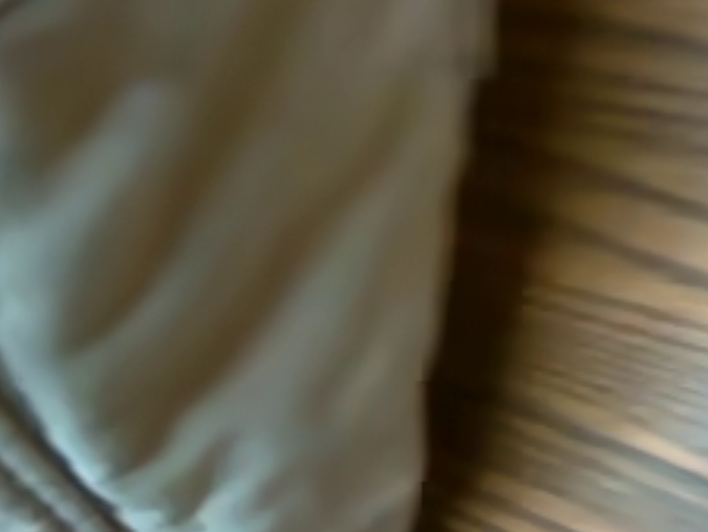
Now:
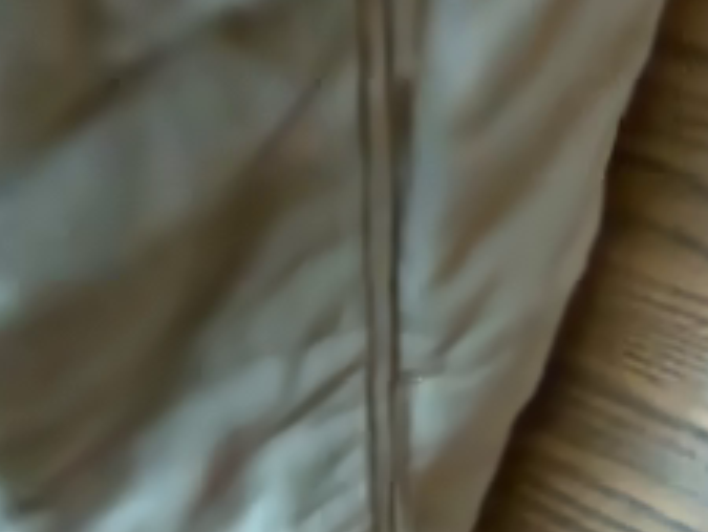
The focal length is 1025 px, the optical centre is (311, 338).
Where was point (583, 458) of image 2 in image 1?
[516, 489]
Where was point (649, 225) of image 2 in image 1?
[551, 223]
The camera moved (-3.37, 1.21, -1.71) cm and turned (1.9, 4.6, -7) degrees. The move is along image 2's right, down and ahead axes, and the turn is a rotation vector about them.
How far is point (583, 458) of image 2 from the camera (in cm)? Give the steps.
Match in image 1: (516, 489)
Lens distortion: small
Without the rotation = (516, 489) rotated by (-1.9, -4.6, 7) degrees = (411, 541)
Shift in x = 411 - 583 = -172 px
Pixels from centre = 411 - 311 = 100 px
Depth = (focal length × move right - pixels from centre × move ahead) / shift = (1025 × (-3.37) - 100 × (-1.71)) / (-172) = (-3454.25 - (-171)) / (-172) = -3283.25 / (-172) = 19.1 cm
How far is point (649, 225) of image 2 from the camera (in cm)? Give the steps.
Match in image 1: (551, 223)
Lens distortion: small
Without the rotation = (551, 223) rotated by (-1.9, -4.6, 7) degrees = (475, 283)
Shift in x = 475 - 649 = -174 px
Pixels from centre = 475 - 311 = 164 px
Depth = (focal length × move right - pixels from centre × move ahead) / shift = (1025 × (-3.37) - 164 × (-1.71)) / (-174) = (-3454.25 - (-280.44)) / (-174) = -3173.81 / (-174) = 18.2 cm
